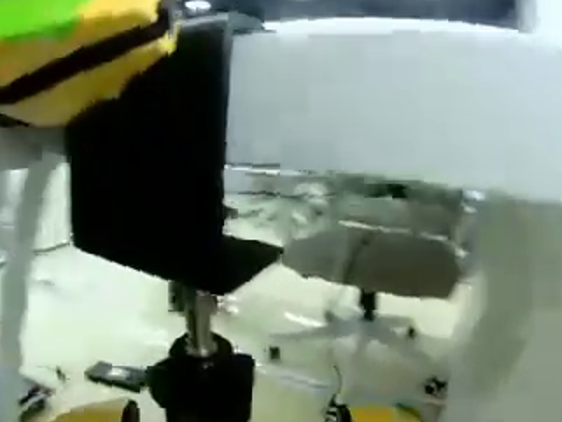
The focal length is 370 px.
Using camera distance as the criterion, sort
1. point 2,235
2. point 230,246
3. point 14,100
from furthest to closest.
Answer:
point 2,235 → point 230,246 → point 14,100

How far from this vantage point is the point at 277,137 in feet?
0.202

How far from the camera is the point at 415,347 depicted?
49.15 inches

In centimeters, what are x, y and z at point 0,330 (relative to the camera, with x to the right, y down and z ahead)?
(-54.1, 23.1, 54.1)

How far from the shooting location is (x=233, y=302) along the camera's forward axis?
160.6cm

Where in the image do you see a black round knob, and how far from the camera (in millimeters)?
[202, 389], 100 millimeters

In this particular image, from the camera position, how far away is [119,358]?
3.532ft

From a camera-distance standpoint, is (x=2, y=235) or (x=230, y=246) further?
(x=2, y=235)

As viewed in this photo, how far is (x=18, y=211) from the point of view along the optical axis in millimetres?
523

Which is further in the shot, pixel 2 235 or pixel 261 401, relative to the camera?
pixel 2 235

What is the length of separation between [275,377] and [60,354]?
0.737 meters

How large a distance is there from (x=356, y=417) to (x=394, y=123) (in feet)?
0.245

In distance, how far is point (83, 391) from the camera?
87.4 cm

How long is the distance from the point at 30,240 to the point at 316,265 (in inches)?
26.57

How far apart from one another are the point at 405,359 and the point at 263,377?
1.648ft

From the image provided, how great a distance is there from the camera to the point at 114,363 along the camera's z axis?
104.3cm

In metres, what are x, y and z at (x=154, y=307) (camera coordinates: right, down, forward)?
(-0.532, 0.410, 1.472)

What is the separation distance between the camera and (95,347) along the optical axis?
111.5cm
